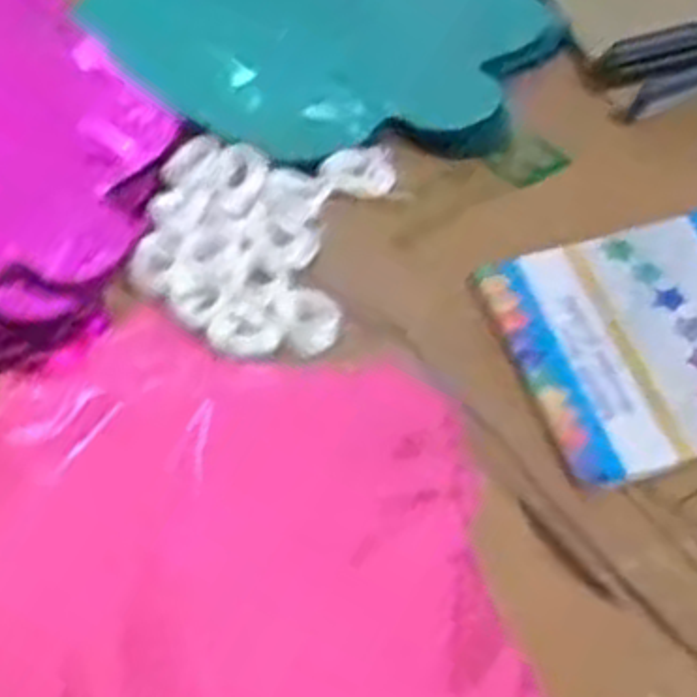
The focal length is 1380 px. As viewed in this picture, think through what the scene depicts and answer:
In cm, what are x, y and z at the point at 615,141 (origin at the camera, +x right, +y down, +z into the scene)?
(12.8, -9.9, 65.4)

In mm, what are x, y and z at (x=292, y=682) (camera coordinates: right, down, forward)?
(-19, 112, 468)

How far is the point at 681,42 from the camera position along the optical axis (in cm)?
67.4

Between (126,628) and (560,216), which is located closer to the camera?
(126,628)

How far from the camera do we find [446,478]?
1.696 ft

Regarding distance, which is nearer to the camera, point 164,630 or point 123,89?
point 164,630

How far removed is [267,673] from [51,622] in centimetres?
8.0

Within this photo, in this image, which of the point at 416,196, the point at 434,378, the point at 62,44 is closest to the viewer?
the point at 434,378

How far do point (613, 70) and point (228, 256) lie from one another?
21.9 centimetres

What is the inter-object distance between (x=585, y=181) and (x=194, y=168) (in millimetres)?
181

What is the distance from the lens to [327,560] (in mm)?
497

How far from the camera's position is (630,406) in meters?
0.542

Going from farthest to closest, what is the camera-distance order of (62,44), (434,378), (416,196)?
(62,44) → (416,196) → (434,378)

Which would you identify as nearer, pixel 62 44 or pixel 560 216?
pixel 560 216

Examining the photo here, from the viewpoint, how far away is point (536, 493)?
520 millimetres

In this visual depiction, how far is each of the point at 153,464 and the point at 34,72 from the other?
257 millimetres

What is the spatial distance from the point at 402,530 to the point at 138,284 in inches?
6.64

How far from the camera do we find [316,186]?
0.622 meters

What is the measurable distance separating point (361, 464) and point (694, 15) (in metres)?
0.337

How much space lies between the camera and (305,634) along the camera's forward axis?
0.478 m

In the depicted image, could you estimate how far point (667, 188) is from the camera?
64.7 cm

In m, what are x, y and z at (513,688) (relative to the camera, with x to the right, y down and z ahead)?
(0.056, 0.115, 0.468)

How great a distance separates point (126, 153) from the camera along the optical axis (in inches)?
25.39
